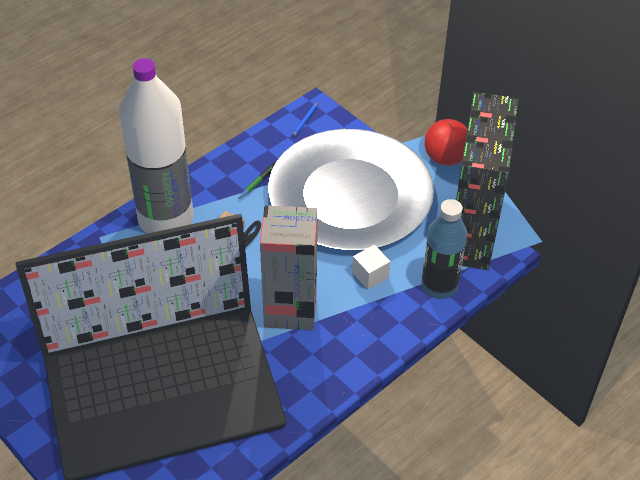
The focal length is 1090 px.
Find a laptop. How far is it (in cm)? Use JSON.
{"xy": [150, 346], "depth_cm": 155.5}
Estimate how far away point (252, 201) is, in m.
1.753
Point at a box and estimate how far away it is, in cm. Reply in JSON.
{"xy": [289, 266], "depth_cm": 148.1}
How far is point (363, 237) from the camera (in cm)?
169.1
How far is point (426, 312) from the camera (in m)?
1.615
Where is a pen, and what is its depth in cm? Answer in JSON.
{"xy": [257, 180], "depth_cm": 177.1}
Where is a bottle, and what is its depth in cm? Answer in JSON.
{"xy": [444, 252], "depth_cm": 154.9}
